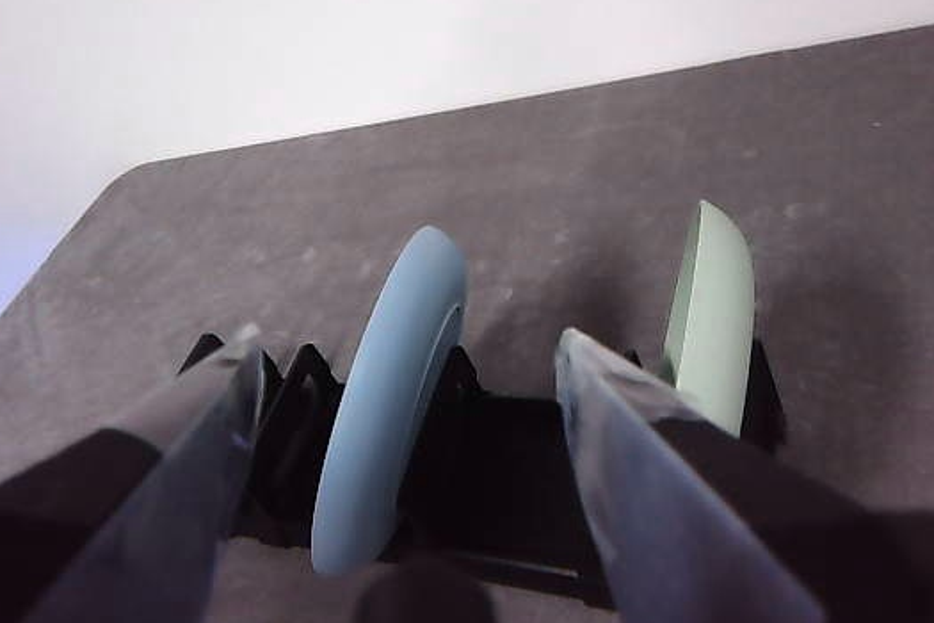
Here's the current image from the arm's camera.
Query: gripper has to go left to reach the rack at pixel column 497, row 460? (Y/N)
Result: N
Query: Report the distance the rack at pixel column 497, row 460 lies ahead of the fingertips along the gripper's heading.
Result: 296 mm
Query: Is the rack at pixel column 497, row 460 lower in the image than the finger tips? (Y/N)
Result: Y
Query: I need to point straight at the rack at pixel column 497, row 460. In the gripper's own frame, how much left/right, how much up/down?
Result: 54 mm right, then 262 mm down
